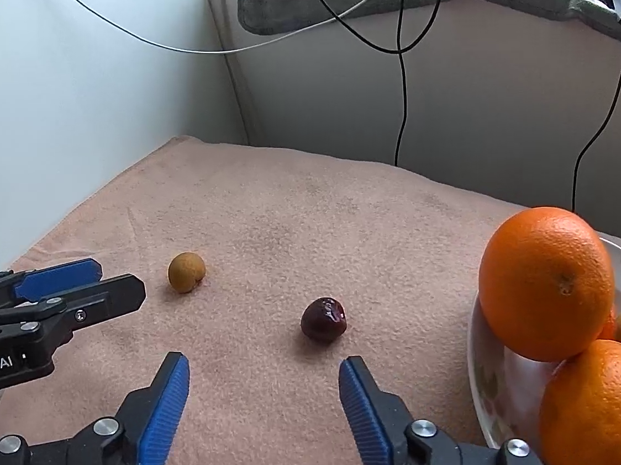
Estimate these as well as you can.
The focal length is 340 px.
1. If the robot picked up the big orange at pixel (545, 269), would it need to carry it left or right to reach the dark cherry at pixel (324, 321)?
left
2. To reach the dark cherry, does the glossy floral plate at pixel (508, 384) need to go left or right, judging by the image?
left
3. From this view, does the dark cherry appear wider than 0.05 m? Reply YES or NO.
NO
